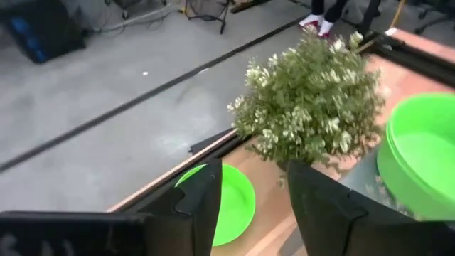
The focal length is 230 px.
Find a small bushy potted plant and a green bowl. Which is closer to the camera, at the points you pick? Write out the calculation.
Small bushy potted plant: at (307, 110), depth ~ 24.9 cm
Green bowl: at (237, 207), depth ~ 36.0 cm
Compare the depths: 24.9 < 36.0
Closer to the camera: small bushy potted plant
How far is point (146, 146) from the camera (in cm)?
144.1
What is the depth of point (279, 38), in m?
2.323
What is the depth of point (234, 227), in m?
0.336
